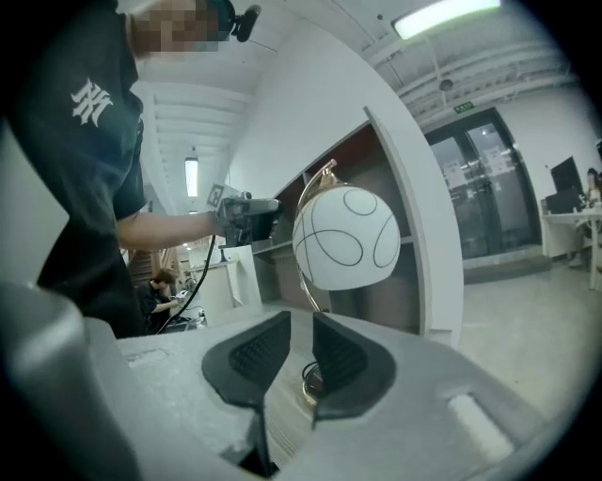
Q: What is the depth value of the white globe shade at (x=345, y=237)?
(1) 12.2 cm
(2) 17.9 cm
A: (1) 12.2 cm
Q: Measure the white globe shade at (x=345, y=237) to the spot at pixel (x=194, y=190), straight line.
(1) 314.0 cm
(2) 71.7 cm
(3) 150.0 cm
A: (1) 314.0 cm
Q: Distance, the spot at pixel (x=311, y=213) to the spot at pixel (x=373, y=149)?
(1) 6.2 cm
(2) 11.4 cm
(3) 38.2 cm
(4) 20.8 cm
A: (3) 38.2 cm
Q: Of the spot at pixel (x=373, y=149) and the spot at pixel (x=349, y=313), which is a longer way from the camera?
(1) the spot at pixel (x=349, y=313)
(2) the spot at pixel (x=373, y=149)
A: (1) the spot at pixel (x=349, y=313)
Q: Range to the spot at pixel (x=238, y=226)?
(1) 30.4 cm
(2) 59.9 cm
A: (1) 30.4 cm
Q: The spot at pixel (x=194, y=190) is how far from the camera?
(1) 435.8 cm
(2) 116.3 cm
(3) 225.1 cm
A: (3) 225.1 cm
